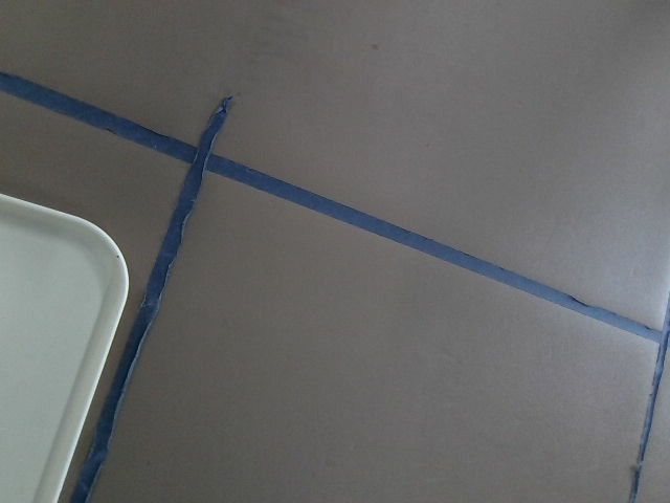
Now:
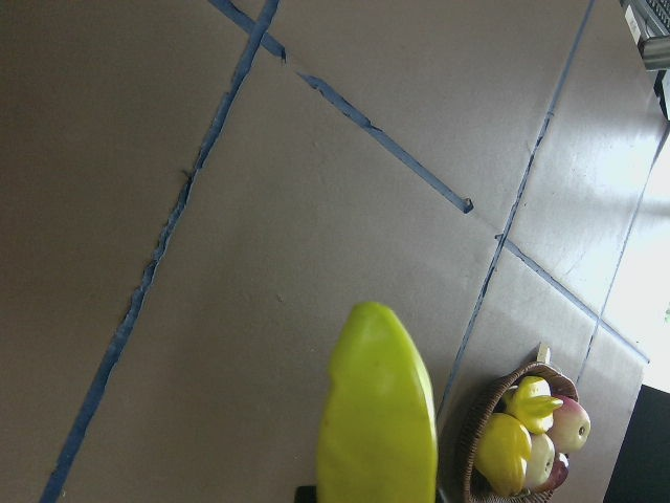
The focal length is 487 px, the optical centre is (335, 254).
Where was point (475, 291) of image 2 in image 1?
out of view
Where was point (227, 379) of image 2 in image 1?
out of view
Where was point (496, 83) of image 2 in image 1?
out of view
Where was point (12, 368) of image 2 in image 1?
out of view
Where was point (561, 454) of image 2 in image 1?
out of view
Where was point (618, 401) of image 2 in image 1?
out of view
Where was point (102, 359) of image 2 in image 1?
out of view
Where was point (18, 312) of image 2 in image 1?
out of view
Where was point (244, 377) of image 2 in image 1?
out of view
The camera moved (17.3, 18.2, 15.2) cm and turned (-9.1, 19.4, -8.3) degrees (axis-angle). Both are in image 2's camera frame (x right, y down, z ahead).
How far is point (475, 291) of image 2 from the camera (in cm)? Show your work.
Match in image 1: out of view, so can't triangulate
Depth by eye ≈ 58.2 cm
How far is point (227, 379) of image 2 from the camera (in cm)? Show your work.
Match in image 1: out of view, so can't triangulate
Depth by eye ≈ 37.4 cm
